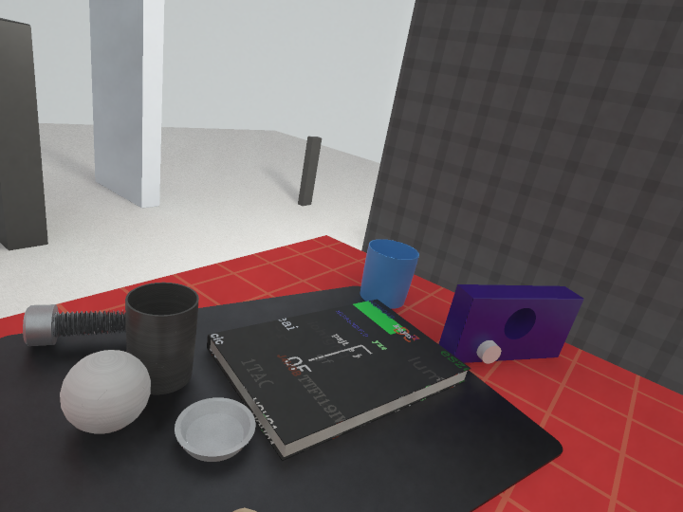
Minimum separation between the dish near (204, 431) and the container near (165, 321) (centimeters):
2.7
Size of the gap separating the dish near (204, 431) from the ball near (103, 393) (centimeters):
2.1
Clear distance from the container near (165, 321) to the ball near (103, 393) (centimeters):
0.5
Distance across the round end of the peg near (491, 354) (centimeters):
2.1
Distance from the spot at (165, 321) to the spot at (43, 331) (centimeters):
11.0
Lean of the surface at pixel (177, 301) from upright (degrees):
1
